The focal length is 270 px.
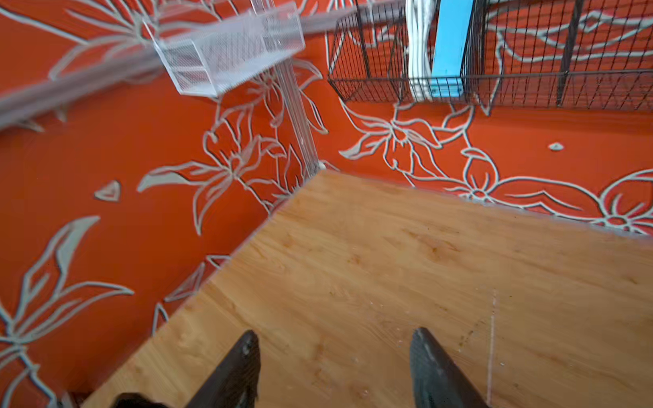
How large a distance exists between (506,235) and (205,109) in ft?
2.266

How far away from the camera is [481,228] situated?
0.551 metres

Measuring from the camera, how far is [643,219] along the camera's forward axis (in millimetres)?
461

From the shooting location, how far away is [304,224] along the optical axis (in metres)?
0.706

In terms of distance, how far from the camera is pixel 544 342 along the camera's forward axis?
0.387m

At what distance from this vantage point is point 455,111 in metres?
0.547

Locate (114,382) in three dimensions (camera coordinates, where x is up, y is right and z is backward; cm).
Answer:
(-30.2, -38.3, -52.2)

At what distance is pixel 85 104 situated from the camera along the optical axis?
18.07 inches

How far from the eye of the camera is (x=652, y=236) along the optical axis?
465mm

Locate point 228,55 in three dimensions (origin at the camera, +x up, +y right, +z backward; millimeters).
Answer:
(242, -169, -462)

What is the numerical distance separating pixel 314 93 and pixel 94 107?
0.479 m

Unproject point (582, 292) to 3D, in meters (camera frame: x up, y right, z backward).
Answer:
(-0.130, 0.404, -0.418)

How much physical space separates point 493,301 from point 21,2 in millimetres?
824

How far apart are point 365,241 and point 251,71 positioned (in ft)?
1.328

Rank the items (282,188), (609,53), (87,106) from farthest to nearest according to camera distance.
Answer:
(282,188) > (87,106) > (609,53)

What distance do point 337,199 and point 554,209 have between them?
1.596 ft

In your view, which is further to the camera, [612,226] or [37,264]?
[612,226]

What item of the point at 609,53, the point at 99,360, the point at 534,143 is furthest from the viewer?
the point at 99,360

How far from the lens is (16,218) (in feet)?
1.417

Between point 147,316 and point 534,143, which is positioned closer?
point 534,143

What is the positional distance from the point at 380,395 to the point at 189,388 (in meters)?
0.319

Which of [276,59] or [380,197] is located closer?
[276,59]

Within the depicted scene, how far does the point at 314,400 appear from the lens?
16.31 inches
